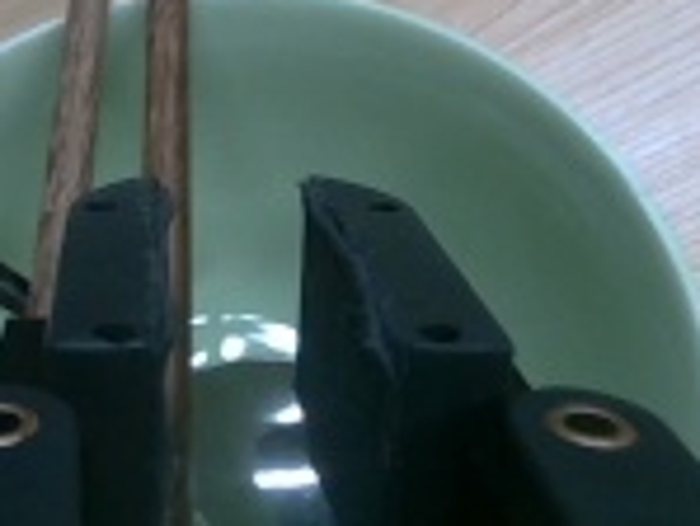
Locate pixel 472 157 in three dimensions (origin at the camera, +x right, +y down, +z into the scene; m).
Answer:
(0.017, -0.016, 0.159)

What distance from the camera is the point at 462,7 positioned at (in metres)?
0.24

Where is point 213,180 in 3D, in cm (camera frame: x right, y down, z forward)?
(-2.4, -1.4, 17.7)

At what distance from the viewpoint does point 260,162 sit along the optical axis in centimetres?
17.4

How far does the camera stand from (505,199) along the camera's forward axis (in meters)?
0.16

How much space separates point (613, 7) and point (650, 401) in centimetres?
13.0

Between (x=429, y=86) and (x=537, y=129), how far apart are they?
1.7cm

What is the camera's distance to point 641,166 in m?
0.23

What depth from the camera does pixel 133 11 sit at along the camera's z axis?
0.494 ft

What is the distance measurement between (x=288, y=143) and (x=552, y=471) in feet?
0.35

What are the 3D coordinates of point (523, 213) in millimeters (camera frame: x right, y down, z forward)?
(24, -7, 158)

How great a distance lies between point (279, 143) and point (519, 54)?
0.09 meters

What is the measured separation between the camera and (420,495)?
0.263ft

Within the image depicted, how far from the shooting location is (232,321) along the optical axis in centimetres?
19.2

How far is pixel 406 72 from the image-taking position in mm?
156

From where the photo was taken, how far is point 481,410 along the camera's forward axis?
0.08 meters
